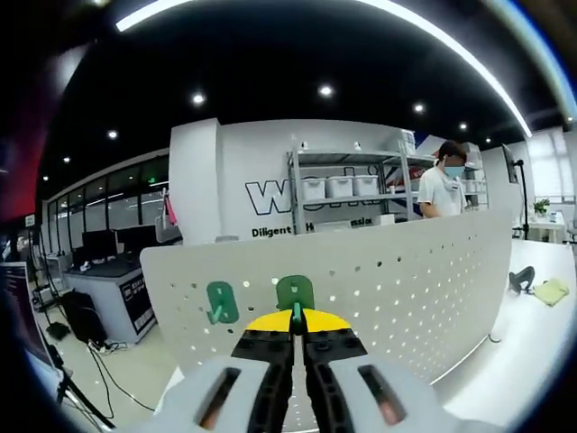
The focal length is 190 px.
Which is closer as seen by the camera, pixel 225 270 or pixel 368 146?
pixel 225 270

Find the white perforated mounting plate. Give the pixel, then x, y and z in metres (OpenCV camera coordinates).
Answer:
[397,280], at (0.112, 0.064, 0.178)

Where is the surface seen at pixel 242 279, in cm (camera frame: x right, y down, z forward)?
(-4.6, 5.1, 15.9)

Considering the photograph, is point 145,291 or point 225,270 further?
point 145,291

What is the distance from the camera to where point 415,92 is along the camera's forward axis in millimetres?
2041

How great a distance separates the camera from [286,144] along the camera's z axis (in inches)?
103.27

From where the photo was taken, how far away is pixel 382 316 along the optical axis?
178 millimetres

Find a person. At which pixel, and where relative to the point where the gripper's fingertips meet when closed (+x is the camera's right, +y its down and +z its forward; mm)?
(444,185), offset (1184, -330, 1010)

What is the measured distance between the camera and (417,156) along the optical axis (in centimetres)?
227.9

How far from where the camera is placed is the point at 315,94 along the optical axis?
2.307m

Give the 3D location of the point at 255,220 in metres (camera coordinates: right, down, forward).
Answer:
(-0.521, -0.006, 2.577)

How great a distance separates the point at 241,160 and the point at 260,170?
31.7 centimetres

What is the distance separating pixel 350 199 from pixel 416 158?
1.353 m

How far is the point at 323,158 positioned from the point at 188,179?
5.778 feet

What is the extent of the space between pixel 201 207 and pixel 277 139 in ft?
4.723

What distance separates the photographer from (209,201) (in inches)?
87.60

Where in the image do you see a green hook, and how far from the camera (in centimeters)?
[295,293], 11.8 centimeters

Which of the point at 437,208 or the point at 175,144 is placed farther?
the point at 175,144

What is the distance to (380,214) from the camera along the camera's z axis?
2756mm

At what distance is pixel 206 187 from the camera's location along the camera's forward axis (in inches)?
87.17
